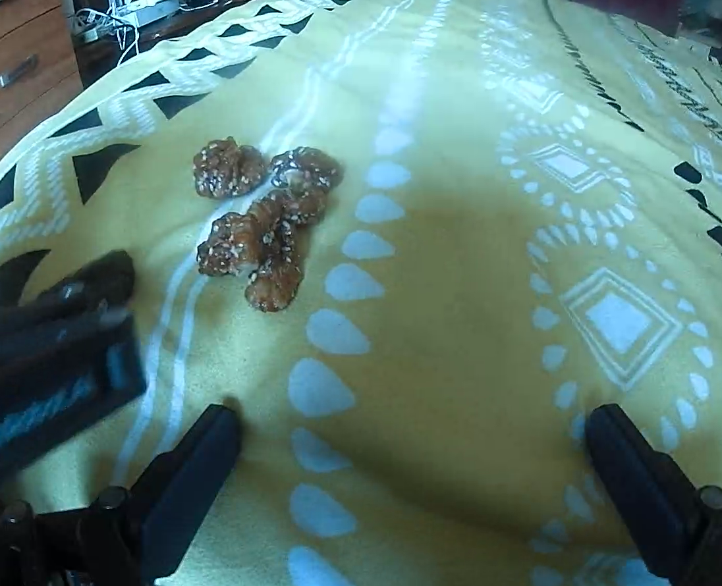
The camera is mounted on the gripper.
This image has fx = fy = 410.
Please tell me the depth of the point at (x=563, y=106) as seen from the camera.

30.3 centimeters.

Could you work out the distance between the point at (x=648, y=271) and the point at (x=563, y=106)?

20.4 centimeters.

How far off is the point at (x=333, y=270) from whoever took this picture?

17.0 centimeters.

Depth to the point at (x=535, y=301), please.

16.2 centimeters.

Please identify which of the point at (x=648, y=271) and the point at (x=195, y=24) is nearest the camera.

The point at (x=648, y=271).

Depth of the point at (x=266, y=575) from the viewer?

9.7 centimeters.

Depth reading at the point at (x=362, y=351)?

14.6 centimeters.

